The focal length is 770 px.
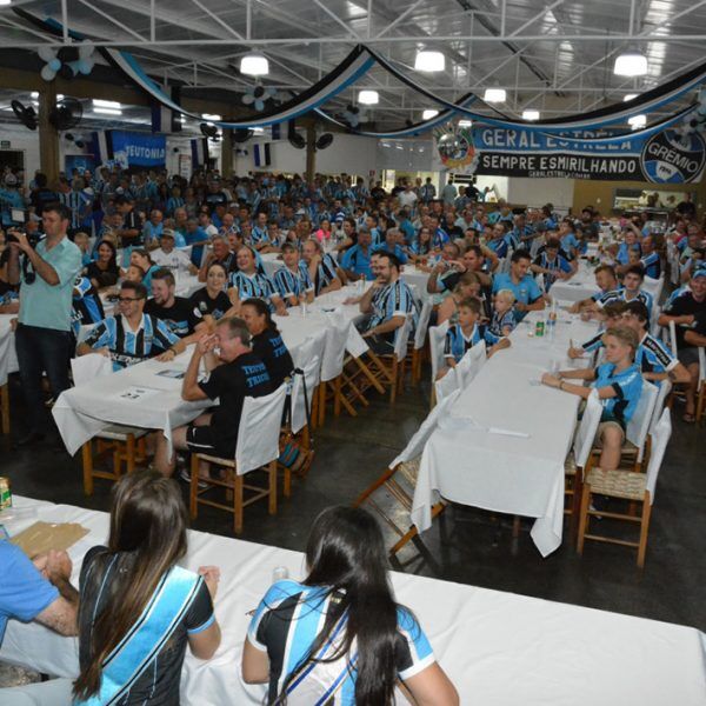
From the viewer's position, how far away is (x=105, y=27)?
10.3 meters

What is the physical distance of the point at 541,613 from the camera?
89.9 inches

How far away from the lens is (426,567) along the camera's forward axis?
398 centimetres

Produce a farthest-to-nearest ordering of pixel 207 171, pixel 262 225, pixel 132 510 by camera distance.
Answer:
pixel 207 171, pixel 262 225, pixel 132 510

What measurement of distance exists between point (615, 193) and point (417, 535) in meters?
20.3

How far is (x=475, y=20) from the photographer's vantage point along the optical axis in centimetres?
1150

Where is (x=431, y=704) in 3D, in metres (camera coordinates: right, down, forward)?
(0.16, 0.72, 1.59)

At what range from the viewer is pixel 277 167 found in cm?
2319

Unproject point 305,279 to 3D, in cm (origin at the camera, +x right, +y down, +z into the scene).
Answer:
(-46, -71, 746)

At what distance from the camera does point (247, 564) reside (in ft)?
8.18

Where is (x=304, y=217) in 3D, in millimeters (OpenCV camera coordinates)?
(-777, -2162, 12281)

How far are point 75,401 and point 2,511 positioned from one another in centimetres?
149

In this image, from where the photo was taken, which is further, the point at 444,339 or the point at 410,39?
the point at 410,39

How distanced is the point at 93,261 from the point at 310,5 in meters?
4.86

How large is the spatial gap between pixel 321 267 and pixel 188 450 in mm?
4090

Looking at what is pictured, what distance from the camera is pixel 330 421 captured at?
19.8 ft

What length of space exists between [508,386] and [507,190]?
2064 centimetres

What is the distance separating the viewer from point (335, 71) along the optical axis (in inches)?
314

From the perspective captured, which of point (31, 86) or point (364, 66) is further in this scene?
point (31, 86)

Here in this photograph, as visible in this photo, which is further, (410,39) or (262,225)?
(262,225)

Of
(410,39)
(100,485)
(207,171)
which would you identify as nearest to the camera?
(100,485)

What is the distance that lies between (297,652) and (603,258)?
10671 mm

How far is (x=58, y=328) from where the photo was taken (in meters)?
4.85
